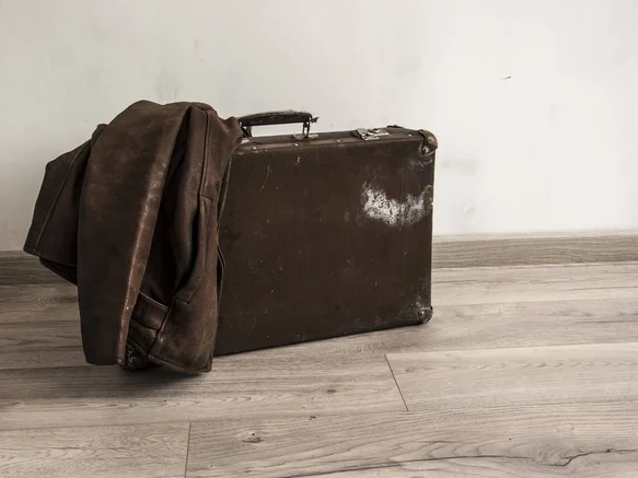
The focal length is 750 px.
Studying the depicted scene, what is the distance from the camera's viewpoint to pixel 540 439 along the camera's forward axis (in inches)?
44.3

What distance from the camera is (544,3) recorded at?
5.68 ft

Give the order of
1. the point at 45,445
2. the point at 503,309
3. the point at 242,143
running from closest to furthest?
the point at 45,445 → the point at 242,143 → the point at 503,309

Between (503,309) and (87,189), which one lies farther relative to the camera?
(503,309)

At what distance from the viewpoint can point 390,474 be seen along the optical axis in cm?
105

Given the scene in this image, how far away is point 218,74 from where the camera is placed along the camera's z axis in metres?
1.69

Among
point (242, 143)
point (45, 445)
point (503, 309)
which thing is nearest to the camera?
point (45, 445)

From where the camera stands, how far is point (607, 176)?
187 cm

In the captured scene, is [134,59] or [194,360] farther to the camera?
[134,59]

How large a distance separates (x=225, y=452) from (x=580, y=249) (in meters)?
1.17

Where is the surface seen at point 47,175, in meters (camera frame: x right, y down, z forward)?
(-0.47, -0.11, 1.30)

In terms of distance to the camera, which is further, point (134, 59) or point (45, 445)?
point (134, 59)

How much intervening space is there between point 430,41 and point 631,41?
49 cm

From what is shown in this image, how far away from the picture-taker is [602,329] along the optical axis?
1518mm

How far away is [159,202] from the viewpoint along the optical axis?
1.24m

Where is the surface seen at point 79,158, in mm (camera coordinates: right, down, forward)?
(-414, -140, 1297)

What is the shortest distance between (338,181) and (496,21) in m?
0.63

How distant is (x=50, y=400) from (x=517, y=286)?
107 cm

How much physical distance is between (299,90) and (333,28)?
0.16m

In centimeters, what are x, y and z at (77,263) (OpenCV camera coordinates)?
(-41, 4, 126)

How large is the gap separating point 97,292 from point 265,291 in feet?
1.07

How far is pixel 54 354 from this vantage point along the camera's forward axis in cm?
142

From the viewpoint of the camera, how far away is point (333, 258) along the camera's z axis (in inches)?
56.6
